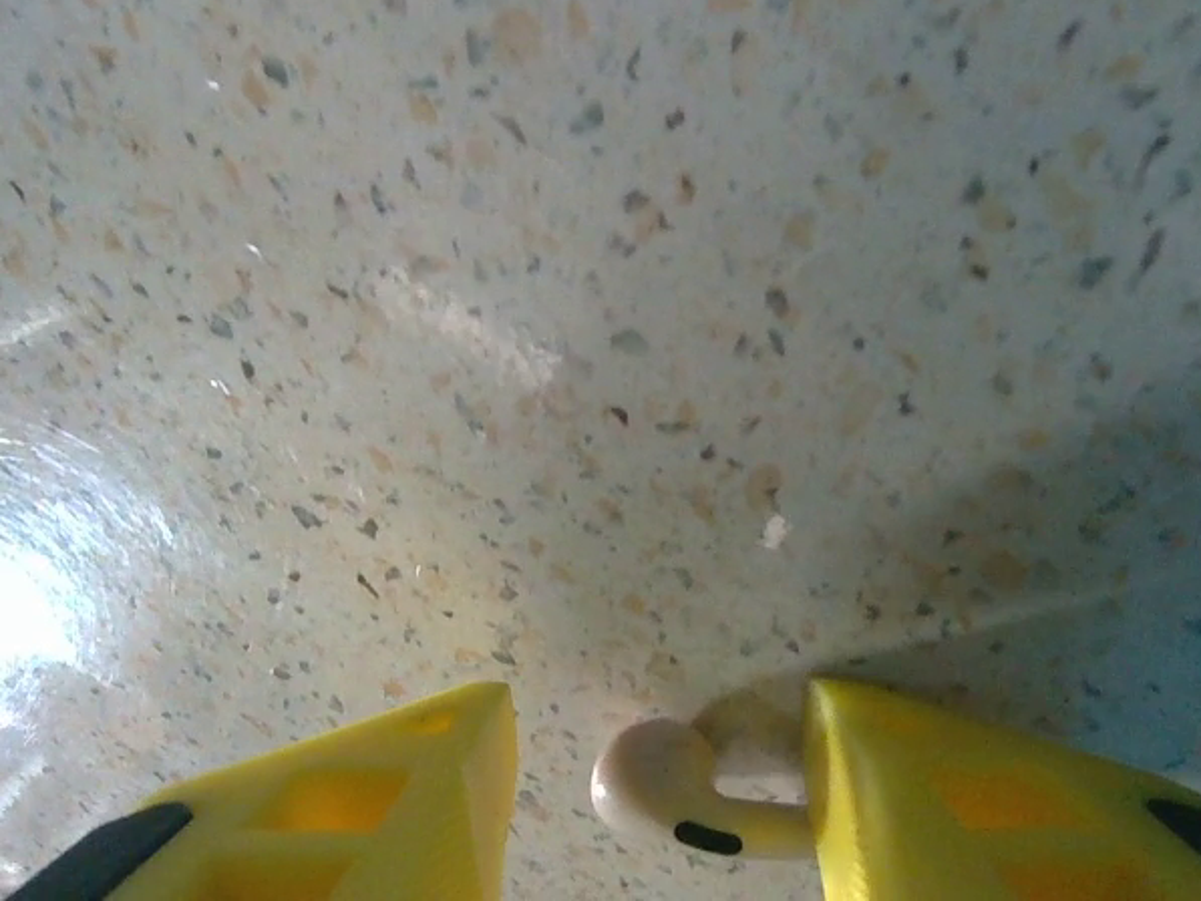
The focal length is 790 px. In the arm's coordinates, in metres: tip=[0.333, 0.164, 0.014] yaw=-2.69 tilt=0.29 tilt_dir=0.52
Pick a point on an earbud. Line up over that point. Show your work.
Earbud: pixel (664, 777)
Spot straight below the gripper: (658, 718)
Offset right in the picture ≈ 0.002 m
Offset up in the picture ≈ -0.004 m
Picture right, in the arm's axes = (cos(yaw), sin(yaw)) = (cos(-2.69), sin(-2.69)) = (-0.900, -0.436)
Picture up, in the arm's axes = (-sin(yaw), cos(yaw)) = (0.436, -0.900)
Move = offset right × picture right + offset up × picture up = 0.002 × (-0.900, -0.436) + (-0.004) × (0.436, -0.900) = (-0.004, 0.003) m
New position = tip + move = (0.333, 0.164) + (-0.004, 0.003) = (0.329, 0.167) m
Length of the move = √((-0.004)² + 0.003²) = 0.005 m
Lined up to begin with (within 0.02 m)? 0.005 < 0.02, so yes
